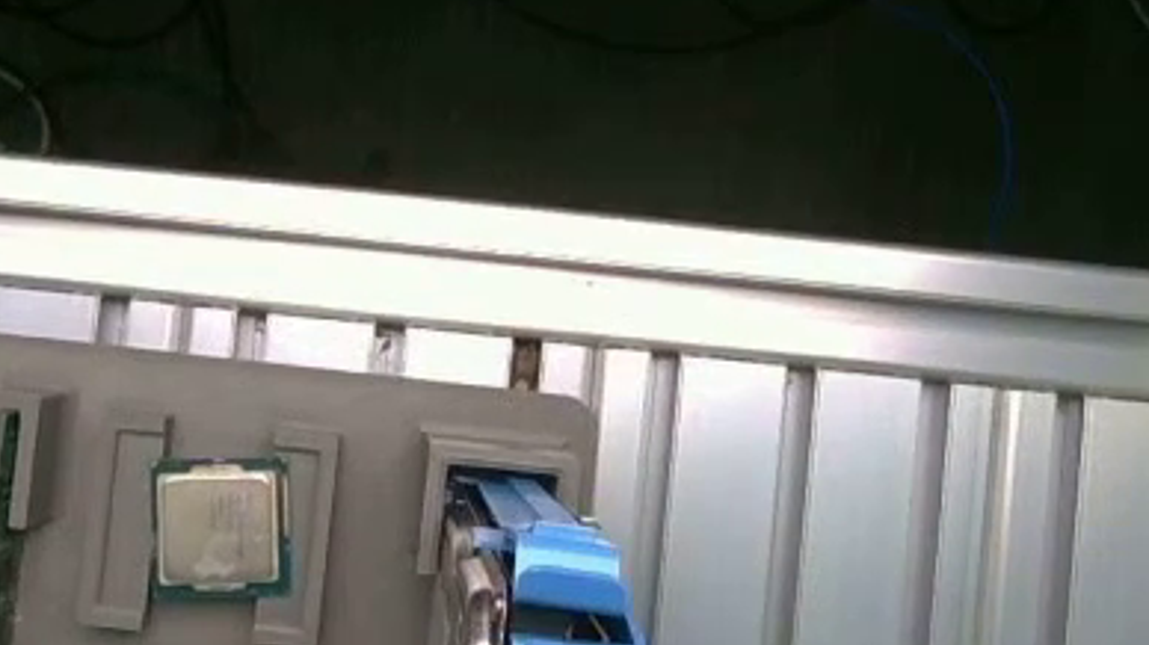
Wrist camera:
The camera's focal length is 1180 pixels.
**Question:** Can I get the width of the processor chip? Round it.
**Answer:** 4cm

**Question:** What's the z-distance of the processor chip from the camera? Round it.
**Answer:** 31cm

